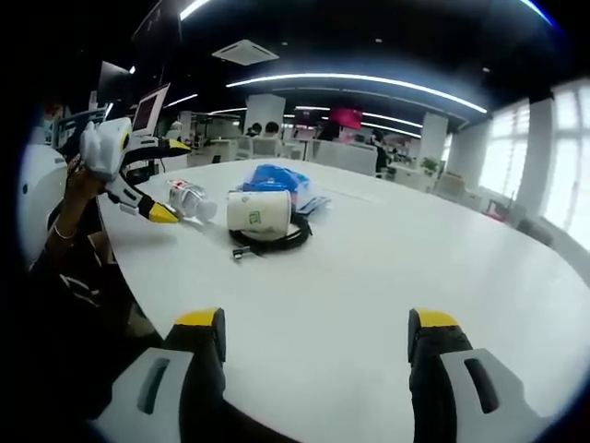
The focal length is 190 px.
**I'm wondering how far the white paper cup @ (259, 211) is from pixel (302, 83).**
approx. 202.9 inches

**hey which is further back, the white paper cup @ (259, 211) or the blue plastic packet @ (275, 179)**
the blue plastic packet

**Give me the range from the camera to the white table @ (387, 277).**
approx. 9.7 inches

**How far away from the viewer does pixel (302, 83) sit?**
approx. 157.5 inches

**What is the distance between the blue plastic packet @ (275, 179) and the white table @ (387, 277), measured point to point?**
approx. 12.2 inches

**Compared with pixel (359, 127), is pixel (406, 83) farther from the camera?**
no

